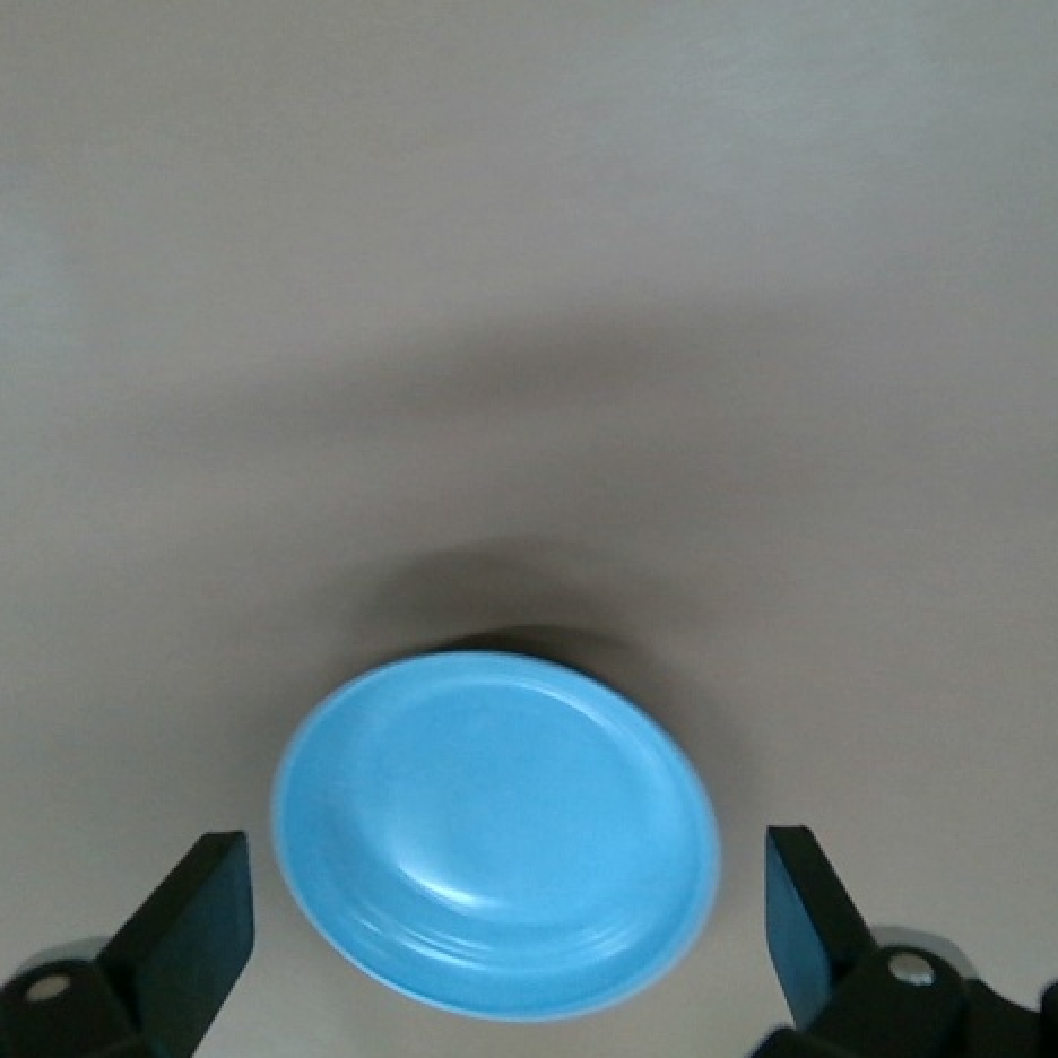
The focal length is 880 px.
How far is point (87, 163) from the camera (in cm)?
33.0
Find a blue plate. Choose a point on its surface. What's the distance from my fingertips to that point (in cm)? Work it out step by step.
Where the fingertips would meet: pixel (508, 846), depth ≈ 16.4 cm
Blue plate: pixel (498, 835), depth ≈ 40.4 cm
Ahead = object depth - fingertip depth = 40.4 - 16.4 = 24.0 cm
Right of the fingertips ≈ -2.0 cm
Down from the fingertips ≈ 8.2 cm
Distance = sqrt(ahead^2 + right^2 + down^2) = sqrt(24.0^2 + (-2.0)^2 + 8.2^2) = 25.4 cm
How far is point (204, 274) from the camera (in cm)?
33.9
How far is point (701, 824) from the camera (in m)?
0.371
